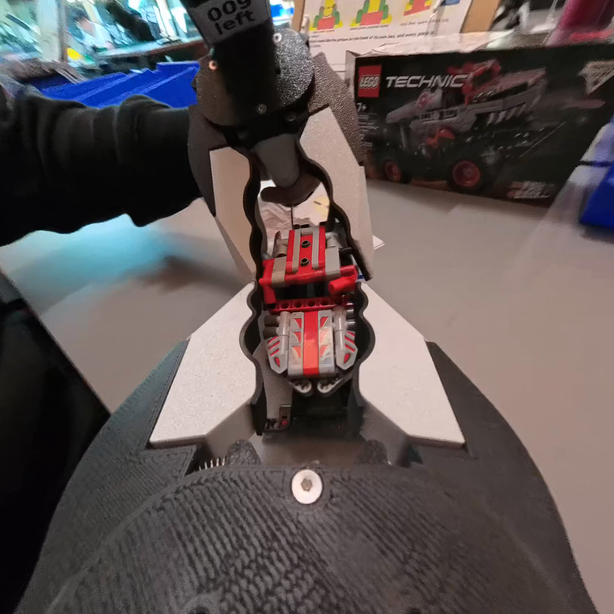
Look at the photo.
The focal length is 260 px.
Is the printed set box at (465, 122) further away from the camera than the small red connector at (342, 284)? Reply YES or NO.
YES
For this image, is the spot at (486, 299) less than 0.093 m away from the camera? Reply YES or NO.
NO
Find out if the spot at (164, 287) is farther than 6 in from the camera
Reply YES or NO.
YES
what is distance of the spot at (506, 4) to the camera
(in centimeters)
Roughly 110.8 cm.
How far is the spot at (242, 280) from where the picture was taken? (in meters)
Roughly 0.285 m.
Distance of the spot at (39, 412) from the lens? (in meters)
Roughly 0.199 m.
